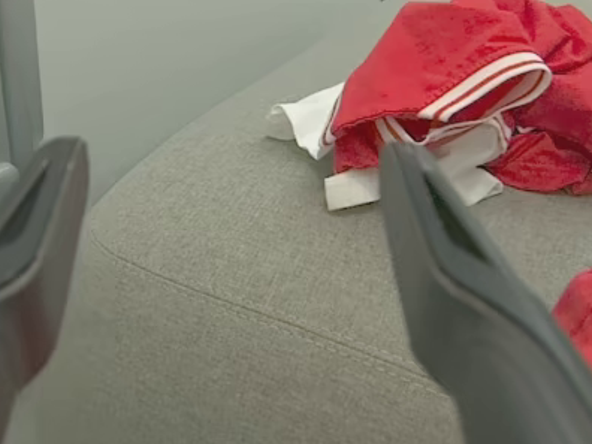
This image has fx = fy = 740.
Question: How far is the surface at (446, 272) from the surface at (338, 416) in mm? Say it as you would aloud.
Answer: Three hundred seven millimetres.

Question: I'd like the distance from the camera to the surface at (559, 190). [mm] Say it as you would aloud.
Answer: Four hundred sixty millimetres.

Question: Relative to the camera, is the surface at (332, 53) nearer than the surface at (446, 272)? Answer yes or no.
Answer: No.

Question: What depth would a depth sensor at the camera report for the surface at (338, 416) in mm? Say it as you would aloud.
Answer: Three hundred eighty-one millimetres.

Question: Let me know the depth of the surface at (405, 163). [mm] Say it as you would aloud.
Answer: One hundred two millimetres.

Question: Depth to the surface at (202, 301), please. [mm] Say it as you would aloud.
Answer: Four hundred fifteen millimetres.

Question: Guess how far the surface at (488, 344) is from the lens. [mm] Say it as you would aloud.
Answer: Eighty-one millimetres.

